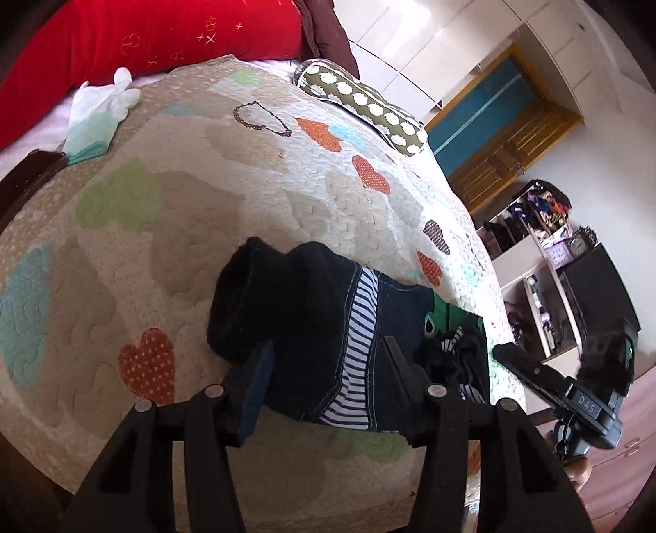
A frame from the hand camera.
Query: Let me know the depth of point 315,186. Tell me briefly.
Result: The range from the camera to point 315,186 is 303 millimetres.
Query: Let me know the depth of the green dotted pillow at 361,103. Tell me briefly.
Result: The range from the camera to the green dotted pillow at 361,103 is 536 millimetres.
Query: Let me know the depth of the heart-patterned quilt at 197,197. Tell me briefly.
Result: The range from the camera to the heart-patterned quilt at 197,197 is 196 millimetres.
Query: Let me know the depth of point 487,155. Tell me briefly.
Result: The range from the camera to point 487,155 is 2336 millimetres.
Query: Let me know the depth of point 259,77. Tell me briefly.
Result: The range from the camera to point 259,77 is 421 millimetres.
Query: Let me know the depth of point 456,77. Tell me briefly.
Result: The range from the camera to point 456,77 is 1376 millimetres.
